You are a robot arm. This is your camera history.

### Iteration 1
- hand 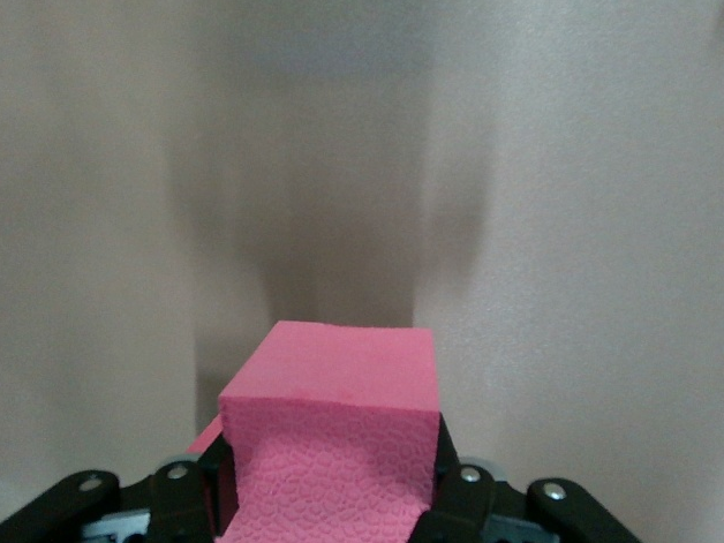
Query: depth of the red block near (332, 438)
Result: ~12.0 centimeters.
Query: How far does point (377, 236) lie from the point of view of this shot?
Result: ~21.0 centimeters.

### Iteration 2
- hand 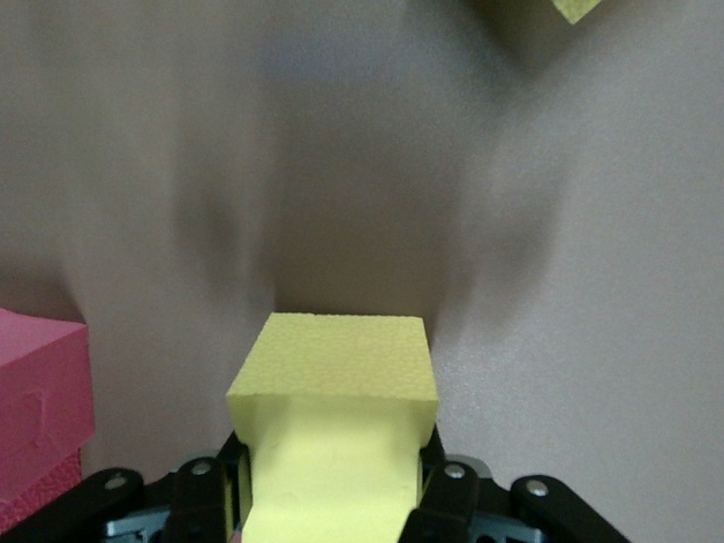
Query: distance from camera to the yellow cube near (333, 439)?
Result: ~12.5 centimeters.
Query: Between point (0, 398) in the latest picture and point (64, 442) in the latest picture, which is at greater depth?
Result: Point (64, 442) in the latest picture.

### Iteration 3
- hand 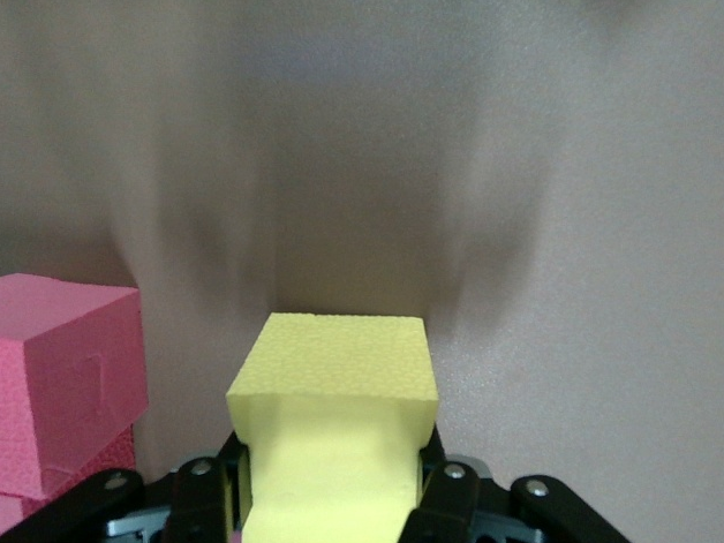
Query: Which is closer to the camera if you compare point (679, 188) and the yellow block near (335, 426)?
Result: The yellow block near (335, 426).
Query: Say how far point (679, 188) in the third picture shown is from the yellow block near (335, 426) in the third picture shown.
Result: ~14.0 centimeters.
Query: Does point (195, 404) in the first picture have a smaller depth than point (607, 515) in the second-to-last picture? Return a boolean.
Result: False
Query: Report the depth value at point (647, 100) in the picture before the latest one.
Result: ~14.6 centimeters.
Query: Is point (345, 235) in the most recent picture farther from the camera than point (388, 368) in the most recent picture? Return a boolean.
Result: True
